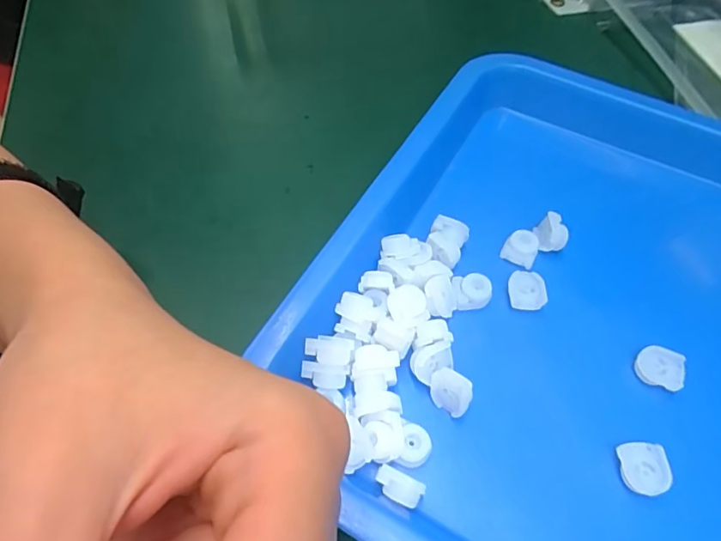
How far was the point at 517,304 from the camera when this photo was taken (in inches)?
9.05

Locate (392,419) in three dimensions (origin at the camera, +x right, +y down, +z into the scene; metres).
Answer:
(0.012, 0.058, 0.189)

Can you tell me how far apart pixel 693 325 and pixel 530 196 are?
0.11 meters

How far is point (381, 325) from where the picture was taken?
8.20 inches

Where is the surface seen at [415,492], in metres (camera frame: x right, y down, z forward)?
(0.020, 0.080, 0.176)

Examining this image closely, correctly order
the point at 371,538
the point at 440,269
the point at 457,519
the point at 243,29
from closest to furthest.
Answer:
1. the point at 371,538
2. the point at 457,519
3. the point at 440,269
4. the point at 243,29

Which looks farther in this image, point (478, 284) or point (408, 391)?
point (478, 284)

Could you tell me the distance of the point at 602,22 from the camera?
15.39 inches

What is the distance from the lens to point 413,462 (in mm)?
187

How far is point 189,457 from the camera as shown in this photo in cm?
9.0

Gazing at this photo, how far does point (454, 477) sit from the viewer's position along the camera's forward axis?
192 millimetres

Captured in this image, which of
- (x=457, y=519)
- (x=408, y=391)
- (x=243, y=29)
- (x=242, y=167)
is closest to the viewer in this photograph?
(x=457, y=519)

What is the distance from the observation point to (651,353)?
214 millimetres

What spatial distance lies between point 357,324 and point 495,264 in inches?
3.45

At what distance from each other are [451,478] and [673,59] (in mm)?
357

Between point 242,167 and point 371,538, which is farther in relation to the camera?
point 242,167

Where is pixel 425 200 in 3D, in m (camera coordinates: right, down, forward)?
(0.035, -0.038, 0.267)

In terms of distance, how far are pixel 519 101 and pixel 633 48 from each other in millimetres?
152

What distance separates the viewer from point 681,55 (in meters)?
0.37

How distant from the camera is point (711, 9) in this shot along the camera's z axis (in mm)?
379

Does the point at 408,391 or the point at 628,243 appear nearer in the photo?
the point at 408,391

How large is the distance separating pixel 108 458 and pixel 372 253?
0.16 meters
